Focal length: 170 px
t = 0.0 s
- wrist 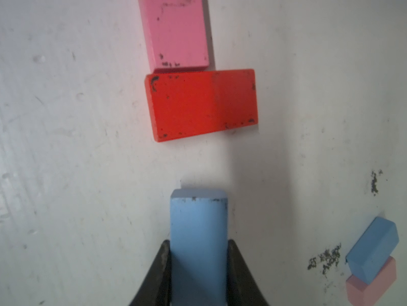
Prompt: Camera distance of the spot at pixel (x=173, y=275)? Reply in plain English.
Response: The camera is 3.3in from the spot at pixel (x=173, y=275).

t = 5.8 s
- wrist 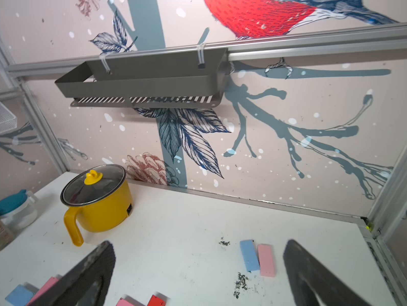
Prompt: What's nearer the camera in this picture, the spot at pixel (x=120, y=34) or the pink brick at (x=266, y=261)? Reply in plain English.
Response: Going with the pink brick at (x=266, y=261).

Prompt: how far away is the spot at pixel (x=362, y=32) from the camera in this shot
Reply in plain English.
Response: The camera is 12.1in from the spot at pixel (x=362, y=32).

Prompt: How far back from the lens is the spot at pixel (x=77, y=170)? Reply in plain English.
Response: Looks like 32.0in.

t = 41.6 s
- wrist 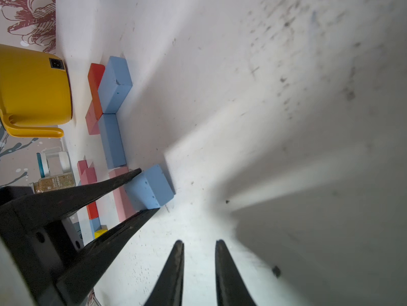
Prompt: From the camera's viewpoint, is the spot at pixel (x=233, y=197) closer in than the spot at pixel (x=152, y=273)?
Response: yes

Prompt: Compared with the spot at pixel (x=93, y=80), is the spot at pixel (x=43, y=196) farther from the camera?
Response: no

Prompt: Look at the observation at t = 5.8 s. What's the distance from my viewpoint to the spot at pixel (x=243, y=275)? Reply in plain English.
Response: It's 15.4in away.

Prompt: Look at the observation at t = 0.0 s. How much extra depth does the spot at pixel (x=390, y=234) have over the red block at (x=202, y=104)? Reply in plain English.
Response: Approximately 4.0in.

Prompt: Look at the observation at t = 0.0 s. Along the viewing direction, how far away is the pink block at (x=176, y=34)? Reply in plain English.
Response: About 3.2in from the camera.

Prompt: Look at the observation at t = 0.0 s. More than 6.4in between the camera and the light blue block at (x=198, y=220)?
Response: no

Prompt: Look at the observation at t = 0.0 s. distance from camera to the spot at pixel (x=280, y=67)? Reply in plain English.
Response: It's about 4.9in away.

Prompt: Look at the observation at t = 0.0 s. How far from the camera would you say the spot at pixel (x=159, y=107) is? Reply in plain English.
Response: I'd estimate 3.2in.

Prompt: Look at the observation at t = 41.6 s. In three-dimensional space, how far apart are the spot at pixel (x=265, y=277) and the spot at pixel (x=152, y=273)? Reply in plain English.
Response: Best guess: 6.3in.

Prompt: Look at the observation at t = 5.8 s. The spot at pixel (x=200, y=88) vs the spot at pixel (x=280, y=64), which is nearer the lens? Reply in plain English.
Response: The spot at pixel (x=200, y=88) is nearer the lens.

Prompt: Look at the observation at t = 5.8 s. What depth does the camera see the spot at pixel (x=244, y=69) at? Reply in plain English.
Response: Around 16.6in.

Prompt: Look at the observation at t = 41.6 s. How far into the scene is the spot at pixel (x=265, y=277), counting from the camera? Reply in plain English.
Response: 3.6in from the camera.

